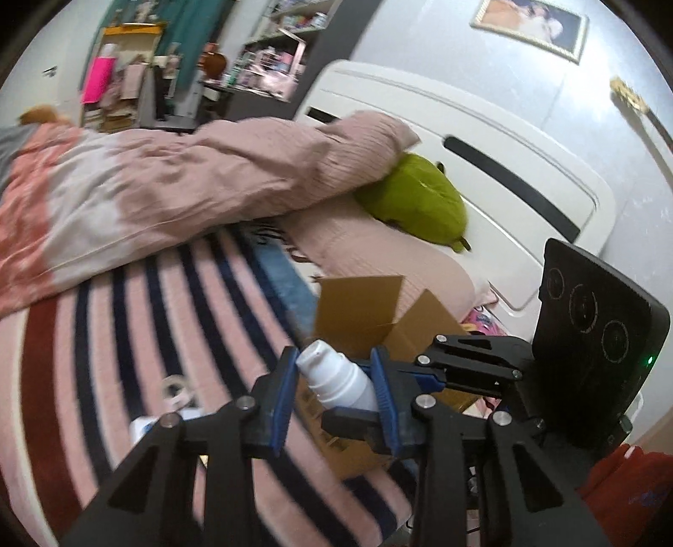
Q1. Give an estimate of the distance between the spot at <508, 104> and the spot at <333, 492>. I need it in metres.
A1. The Euclidean distance from the spot at <508, 104> to the spot at <333, 492> measures 1.073 m.

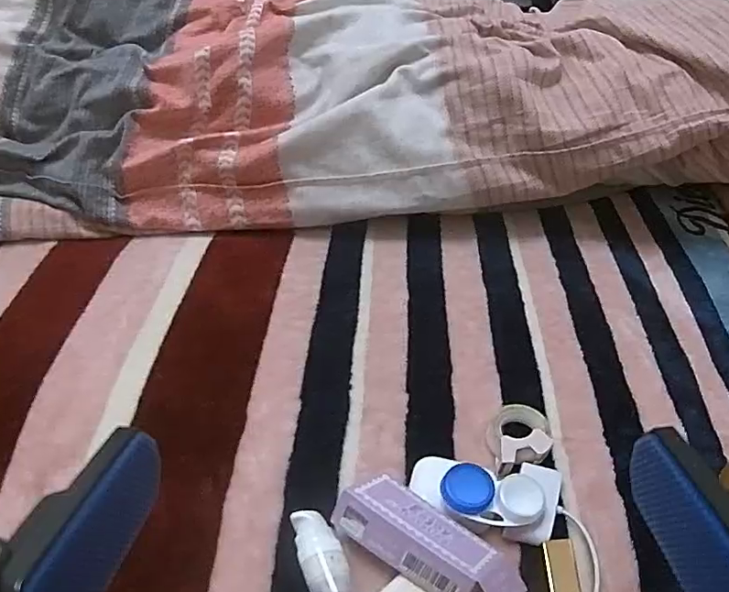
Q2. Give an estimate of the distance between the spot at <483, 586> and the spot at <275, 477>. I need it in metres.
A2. The Euclidean distance from the spot at <483, 586> to the spot at <275, 477> measures 0.139 m.

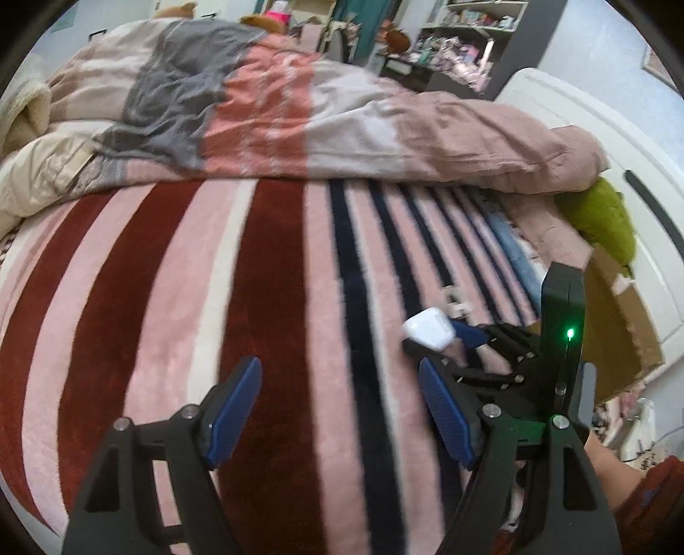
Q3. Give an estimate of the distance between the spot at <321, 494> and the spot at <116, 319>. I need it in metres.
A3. The Euclidean distance from the spot at <321, 494> to the spot at <116, 319> measures 0.219 m.

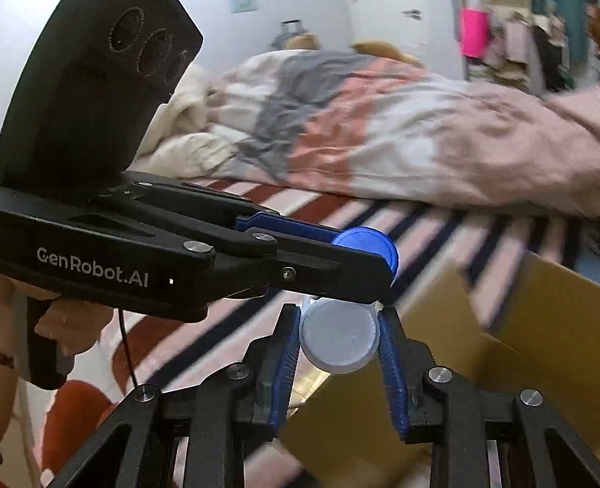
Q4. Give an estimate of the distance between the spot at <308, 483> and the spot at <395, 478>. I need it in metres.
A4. The Euclidean distance from the spot at <308, 483> to the spot at <395, 478> measures 0.081 m.

